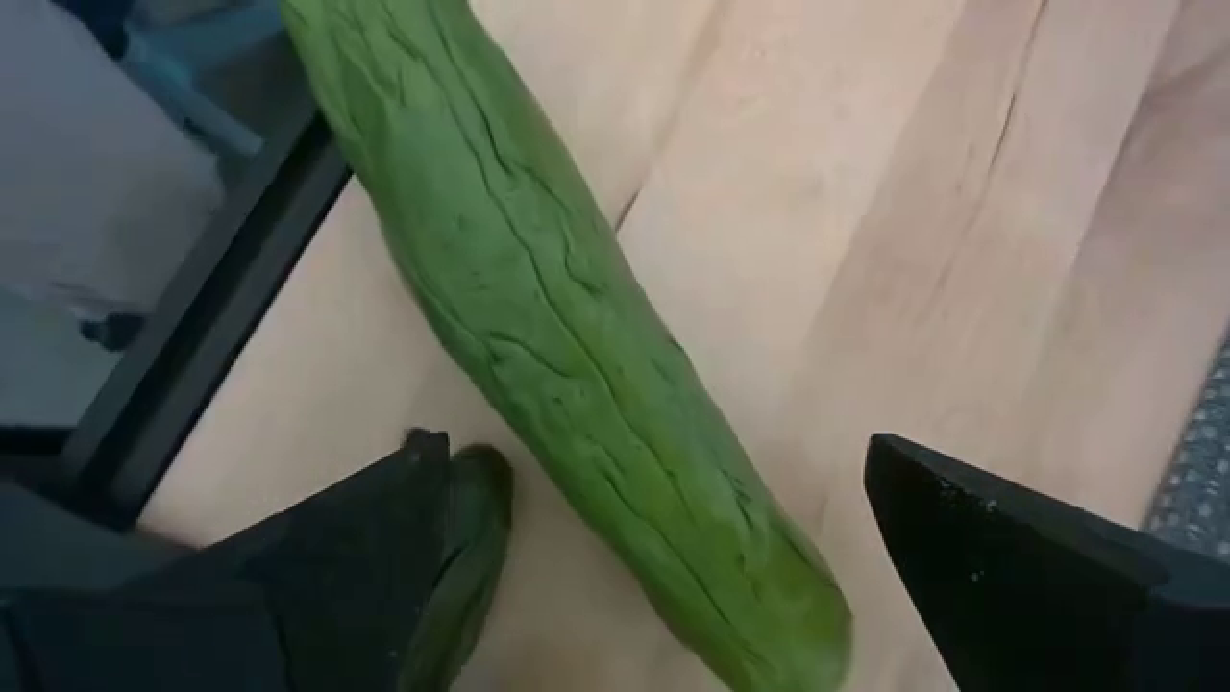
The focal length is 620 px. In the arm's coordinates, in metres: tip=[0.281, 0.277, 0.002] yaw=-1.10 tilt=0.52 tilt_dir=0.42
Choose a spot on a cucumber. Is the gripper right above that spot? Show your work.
Cucumber: at (560, 327)
Where the gripper would land: (671, 455)
Gap right in the picture ≈ -0.019 m
Gap up in the picture ≈ 0.020 m
Picture right, in the arm's axes = (cos(yaw), sin(yaw)) = (cos(-1.10), sin(-1.10)) = (0.454, -0.891)
Picture up, in the arm's axes = (-sin(yaw), cos(yaw)) = (0.891, 0.454)
Move = gap right × picture right + gap up × picture up = -0.019 × (0.454, -0.891) + 0.020 × (0.891, 0.454) = (0.009, 0.026) m
Goal = tip + move = (0.281, 0.277) + (0.009, 0.026) = (0.290, 0.303) m
Length of the move = √(0.009² + 0.026²) = 0.028 m
Lined up (within 0.02 m)? 0.028 ≥ 0.02, so no
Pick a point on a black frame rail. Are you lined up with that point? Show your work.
Black frame rail: at (195, 366)
Where the gripper would land: (671, 455)
Gap right in the picture ≈ -0.091 m
Gap up in the picture ≈ 0.017 m
Picture right, in the arm's axes = (cos(yaw), sin(yaw)) = (cos(-1.10), sin(-1.10)) = (0.454, -0.891)
Picture up, in the arm's axes = (-sin(yaw), cos(yaw)) = (0.891, 0.454)
Move = gap right × picture right + gap up × picture up = -0.091 × (0.454, -0.891) + 0.017 × (0.891, 0.454) = (-0.026, 0.089) m
Goal = tip + move = (0.281, 0.277) + (-0.026, 0.089) = (0.255, 0.366) m
Length of the move = √((-0.026)² + 0.089²) = 0.093 m
Lined up (within 0.02 m)? 0.093 ≥ 0.02, so no
